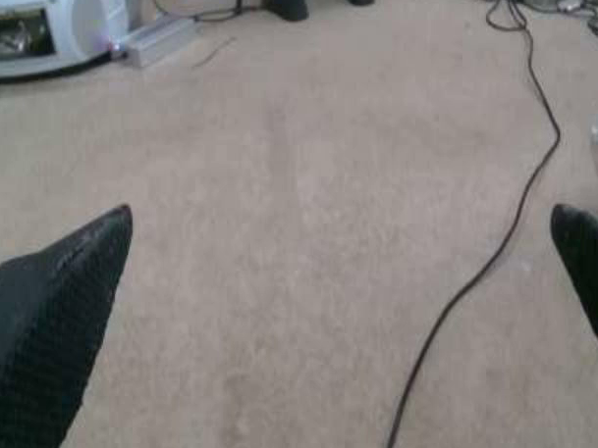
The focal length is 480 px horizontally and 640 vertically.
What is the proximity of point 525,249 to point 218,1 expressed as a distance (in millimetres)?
1455

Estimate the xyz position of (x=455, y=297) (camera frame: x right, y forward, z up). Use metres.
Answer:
(0.240, 0.737, -0.085)

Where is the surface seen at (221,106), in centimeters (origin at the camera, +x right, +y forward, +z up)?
(-20.1, 124.1, 22.8)

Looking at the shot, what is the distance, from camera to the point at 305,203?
927 millimetres

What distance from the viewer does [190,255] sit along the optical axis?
836 mm

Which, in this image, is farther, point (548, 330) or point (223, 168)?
point (223, 168)

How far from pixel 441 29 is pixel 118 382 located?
4.338 feet

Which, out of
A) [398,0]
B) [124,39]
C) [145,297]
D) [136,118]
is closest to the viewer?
[145,297]

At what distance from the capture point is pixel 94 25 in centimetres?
142.5

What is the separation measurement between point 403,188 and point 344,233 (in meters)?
0.168

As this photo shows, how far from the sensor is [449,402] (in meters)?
0.611

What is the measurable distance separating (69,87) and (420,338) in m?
1.151

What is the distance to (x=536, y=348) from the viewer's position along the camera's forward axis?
660 millimetres

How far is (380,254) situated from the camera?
2.676ft

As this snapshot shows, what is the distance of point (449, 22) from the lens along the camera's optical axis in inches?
63.28

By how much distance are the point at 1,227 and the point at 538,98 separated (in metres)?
1.231

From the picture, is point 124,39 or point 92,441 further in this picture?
point 124,39

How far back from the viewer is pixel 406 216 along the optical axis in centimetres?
88.7

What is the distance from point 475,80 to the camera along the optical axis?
1.277 m

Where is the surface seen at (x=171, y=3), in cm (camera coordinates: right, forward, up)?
(-50.5, 188.7, 65.5)

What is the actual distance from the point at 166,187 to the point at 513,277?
2.181 ft

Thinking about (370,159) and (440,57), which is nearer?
(370,159)

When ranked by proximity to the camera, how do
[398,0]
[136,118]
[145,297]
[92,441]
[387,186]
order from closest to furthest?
[92,441] < [145,297] < [387,186] < [136,118] < [398,0]
